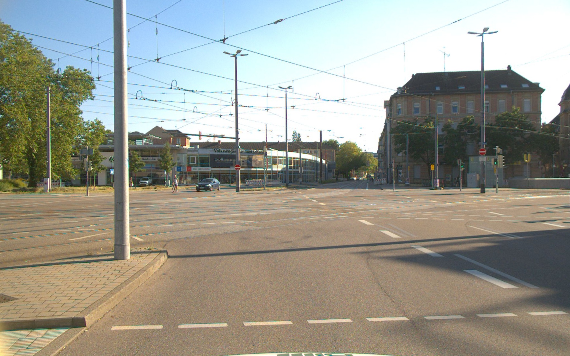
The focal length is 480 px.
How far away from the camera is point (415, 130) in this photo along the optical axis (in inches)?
3008

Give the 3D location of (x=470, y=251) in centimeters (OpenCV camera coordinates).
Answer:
(407, 164, 1075)

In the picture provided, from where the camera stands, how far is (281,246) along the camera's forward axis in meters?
11.1

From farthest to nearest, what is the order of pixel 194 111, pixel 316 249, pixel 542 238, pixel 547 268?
pixel 194 111 > pixel 542 238 > pixel 316 249 > pixel 547 268

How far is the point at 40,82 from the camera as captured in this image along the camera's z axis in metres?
58.6

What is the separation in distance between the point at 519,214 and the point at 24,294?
20157 mm

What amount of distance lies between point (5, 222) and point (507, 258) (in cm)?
1656

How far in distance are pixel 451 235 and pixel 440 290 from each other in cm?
683

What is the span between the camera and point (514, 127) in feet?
238

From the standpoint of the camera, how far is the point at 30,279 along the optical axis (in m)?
6.60

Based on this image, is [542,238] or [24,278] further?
[542,238]

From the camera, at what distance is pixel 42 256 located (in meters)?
9.43

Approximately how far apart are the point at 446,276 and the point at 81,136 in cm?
6859

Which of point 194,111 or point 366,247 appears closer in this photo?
point 366,247

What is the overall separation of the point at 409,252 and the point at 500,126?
7043 centimetres

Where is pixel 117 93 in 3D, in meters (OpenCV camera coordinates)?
(-2.95, -1.33, 8.20)

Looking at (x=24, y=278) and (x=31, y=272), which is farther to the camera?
(x=31, y=272)

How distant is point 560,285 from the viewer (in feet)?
24.5

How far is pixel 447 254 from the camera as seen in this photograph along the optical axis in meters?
10.4

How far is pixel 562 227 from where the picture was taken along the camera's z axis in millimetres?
16095

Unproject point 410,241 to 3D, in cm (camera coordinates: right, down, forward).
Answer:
(307, 162, 1222)

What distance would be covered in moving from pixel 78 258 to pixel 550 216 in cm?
1852

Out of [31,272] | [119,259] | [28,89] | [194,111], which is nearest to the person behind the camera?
[31,272]
